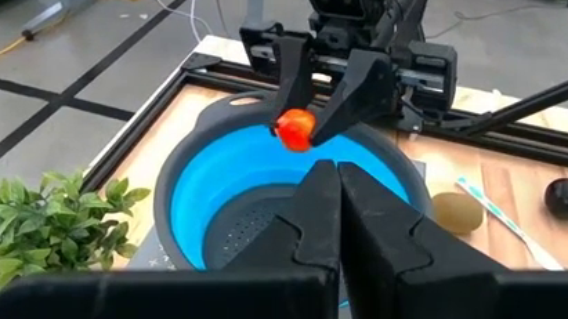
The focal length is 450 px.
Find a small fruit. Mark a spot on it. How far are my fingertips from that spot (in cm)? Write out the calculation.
Where the fingertips would meet: at (338, 186), depth ≈ 11.0 cm
Small fruit: at (295, 126), depth ≈ 31.4 cm
Forward = object depth - fingertip depth = 31.4 - 11.0 = 20.4 cm
Right of the fingertips ≈ -1.1 cm
Down from the fingertips ≈ -0.6 cm
Straight-line distance = sqrt(forward^2 + right^2 + down^2) = sqrt(20.4^2 + (-1.1)^2 + (-0.6)^2) = 20.4 cm
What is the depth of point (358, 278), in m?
0.082
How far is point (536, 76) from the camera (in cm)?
264.3
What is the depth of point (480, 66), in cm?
267.2
